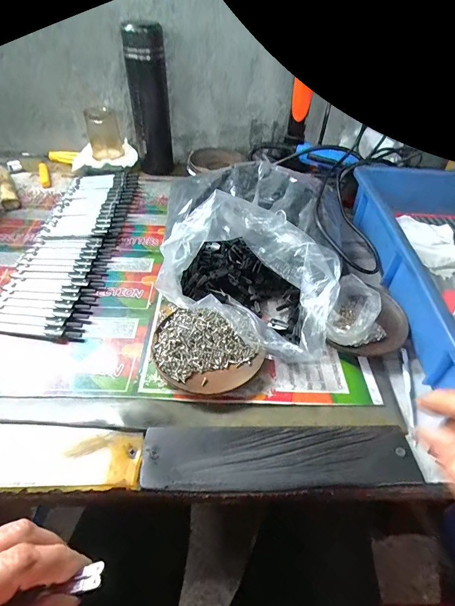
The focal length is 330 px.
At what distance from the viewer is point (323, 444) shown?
0.29 metres

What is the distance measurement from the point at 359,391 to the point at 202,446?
16.5 cm

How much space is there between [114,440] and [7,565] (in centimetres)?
12.4

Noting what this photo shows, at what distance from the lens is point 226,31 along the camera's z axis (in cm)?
54.8

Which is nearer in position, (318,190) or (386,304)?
(386,304)

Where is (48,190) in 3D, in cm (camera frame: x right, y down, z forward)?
(-30.2, -18.9, 56.3)

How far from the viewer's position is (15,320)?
0.37 m

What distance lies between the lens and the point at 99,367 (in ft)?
1.11

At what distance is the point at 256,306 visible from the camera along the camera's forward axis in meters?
0.41

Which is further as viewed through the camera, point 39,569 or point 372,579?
point 372,579

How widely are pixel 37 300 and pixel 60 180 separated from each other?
29.7cm

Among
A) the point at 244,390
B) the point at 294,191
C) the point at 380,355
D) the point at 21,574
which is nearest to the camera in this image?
the point at 21,574

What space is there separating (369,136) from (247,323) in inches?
18.41

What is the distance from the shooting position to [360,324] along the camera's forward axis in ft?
1.14

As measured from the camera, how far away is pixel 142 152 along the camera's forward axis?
61.4 centimetres

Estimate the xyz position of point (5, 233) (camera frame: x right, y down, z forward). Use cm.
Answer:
(-32.2, -10.1, 48.3)

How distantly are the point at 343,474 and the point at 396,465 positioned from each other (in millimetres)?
46

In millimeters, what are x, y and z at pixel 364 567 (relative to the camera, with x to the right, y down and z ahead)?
(155, 299, 377)

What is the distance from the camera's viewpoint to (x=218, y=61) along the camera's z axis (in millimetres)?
571

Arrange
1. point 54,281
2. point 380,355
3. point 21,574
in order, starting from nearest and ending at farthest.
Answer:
point 21,574
point 380,355
point 54,281

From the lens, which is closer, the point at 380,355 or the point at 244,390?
the point at 244,390

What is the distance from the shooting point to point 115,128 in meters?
0.61

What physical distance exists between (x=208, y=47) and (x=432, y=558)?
781 mm
